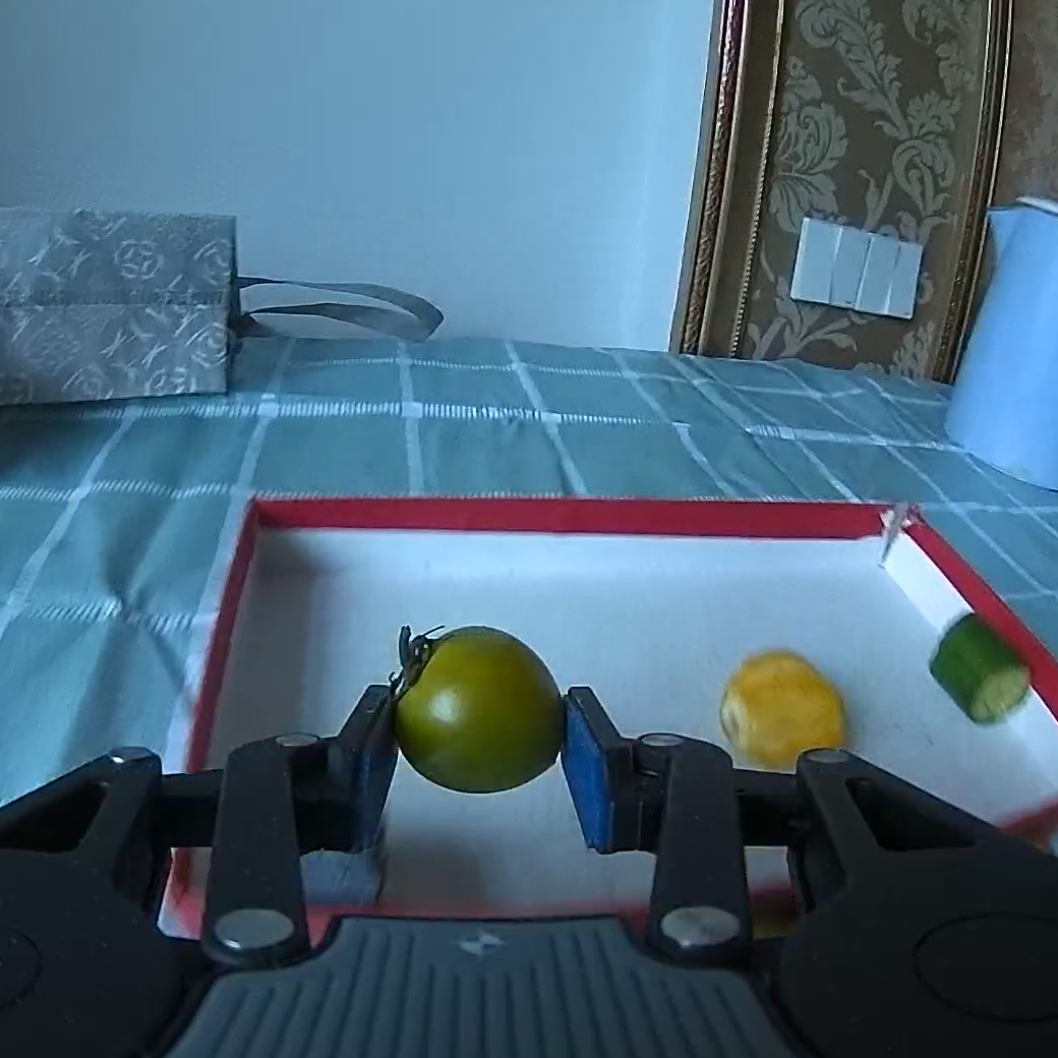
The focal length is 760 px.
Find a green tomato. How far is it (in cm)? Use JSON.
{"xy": [478, 705], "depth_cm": 13.4}
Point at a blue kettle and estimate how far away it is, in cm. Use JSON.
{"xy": [1033, 402], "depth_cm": 50.2}
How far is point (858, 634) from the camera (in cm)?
31.0
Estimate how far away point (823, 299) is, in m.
0.745
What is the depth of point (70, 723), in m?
0.224
